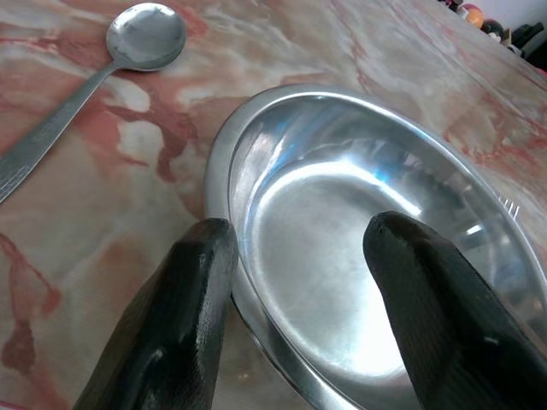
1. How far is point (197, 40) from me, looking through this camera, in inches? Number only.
9.2
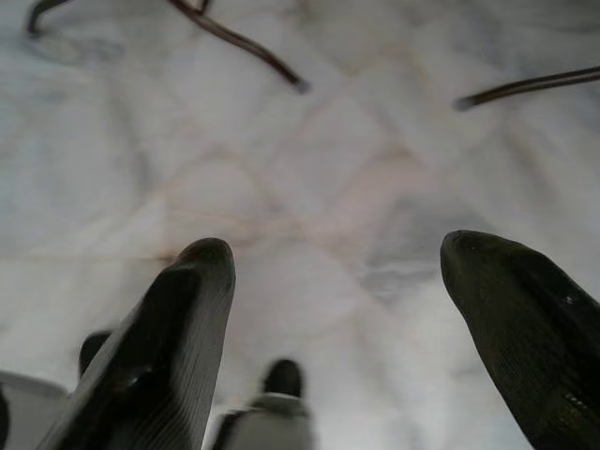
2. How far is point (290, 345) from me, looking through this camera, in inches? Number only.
24.8
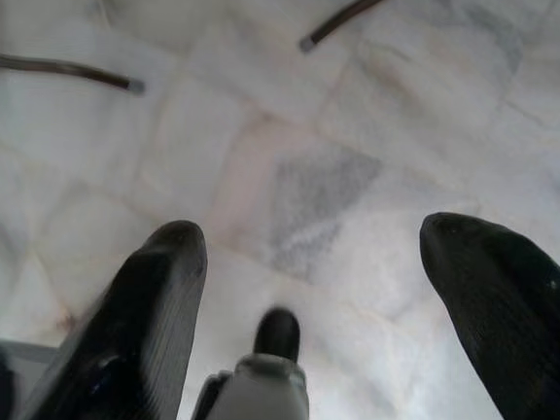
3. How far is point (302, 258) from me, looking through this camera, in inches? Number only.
25.9
